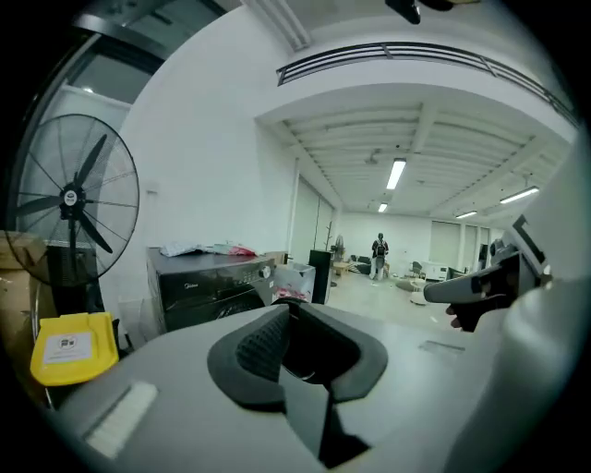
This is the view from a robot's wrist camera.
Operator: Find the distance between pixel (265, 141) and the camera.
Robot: Roughly 1.59 meters.
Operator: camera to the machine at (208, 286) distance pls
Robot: The depth is 0.44 meters.
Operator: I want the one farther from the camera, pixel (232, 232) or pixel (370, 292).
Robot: Looks like pixel (370, 292).
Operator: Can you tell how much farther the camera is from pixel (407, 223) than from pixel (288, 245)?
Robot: by 2.48 meters
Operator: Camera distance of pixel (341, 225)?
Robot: Looks like 5.92 meters.
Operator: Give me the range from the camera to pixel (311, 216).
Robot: Around 3.56 meters.
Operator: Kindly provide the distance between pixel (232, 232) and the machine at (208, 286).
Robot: Roughly 0.99 meters in a straight line.
